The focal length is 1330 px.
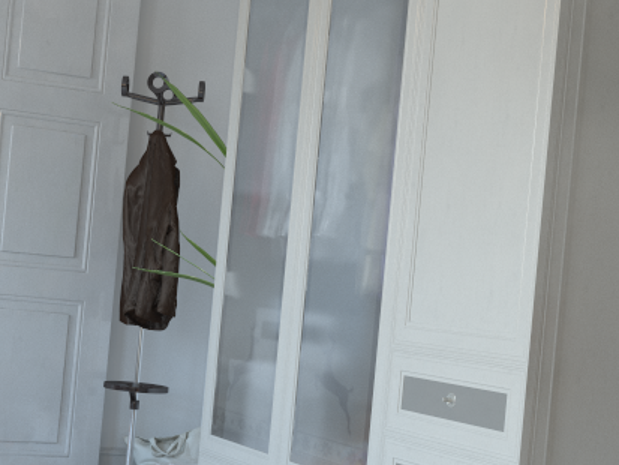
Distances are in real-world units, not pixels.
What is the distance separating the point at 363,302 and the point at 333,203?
423mm

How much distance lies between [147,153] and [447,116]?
2.33 m

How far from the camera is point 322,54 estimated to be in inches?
133

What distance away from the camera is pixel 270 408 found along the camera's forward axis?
5.94m

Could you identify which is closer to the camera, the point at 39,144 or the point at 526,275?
the point at 526,275

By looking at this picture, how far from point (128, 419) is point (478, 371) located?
9.75ft

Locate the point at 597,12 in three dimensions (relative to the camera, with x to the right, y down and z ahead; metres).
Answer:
(0.54, -0.42, 2.64)

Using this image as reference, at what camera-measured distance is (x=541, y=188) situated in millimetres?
2580

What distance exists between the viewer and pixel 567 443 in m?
2.61

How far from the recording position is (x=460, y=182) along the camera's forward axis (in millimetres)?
2819

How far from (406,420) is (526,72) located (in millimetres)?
778

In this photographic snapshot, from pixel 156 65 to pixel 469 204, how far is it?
9.60 ft

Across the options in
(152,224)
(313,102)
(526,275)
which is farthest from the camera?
(152,224)

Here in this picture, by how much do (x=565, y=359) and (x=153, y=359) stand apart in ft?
10.1

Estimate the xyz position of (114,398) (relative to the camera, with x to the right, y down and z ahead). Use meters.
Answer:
(-0.80, 0.68, 5.38)

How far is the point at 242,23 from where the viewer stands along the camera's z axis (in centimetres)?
384

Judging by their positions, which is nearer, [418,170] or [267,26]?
[418,170]

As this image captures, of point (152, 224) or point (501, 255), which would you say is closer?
point (501, 255)

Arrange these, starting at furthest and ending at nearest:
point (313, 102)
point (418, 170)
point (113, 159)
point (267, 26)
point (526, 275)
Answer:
point (267, 26) > point (113, 159) > point (313, 102) > point (418, 170) > point (526, 275)

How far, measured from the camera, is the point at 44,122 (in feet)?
16.9

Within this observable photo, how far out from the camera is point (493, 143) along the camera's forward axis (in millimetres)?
2734

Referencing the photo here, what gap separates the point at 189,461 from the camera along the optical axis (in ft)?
17.2

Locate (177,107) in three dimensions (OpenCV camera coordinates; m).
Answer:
(-0.55, -0.52, 5.52)
